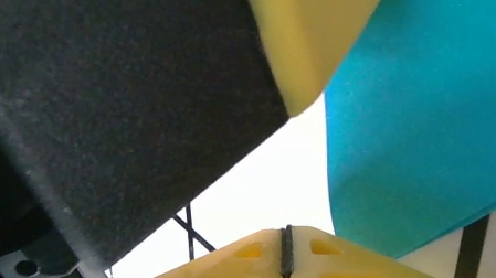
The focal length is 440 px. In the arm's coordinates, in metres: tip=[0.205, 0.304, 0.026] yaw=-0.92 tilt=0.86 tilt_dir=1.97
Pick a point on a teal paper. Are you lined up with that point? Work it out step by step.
Teal paper: pixel (483, 83)
Going straight down, the gripper lands at: (336, 223)
Gap right in the image: about 0.030 m
Gap up in the image: about 0.040 m
Image right, in the arm's axes = (cos(yaw), sin(yaw)) = (cos(-0.92), sin(-0.92)) = (0.606, -0.796)
Image up, in the arm's axes = (-sin(yaw), cos(yaw)) = (0.796, 0.606)
Move = gap right * image right + gap up * image up = 0.030 * (0.606, -0.796) + 0.040 * (0.796, 0.606) = (0.050, 0.000) m
New position = tip + move = (0.205, 0.304) + (0.050, 0.000) = (0.255, 0.304) m
Distance to move = sqrt(0.050^2 + 0.000^2) = 0.050 m
Lined up (within 0.02 m)? 0.050 >= 0.02, so no
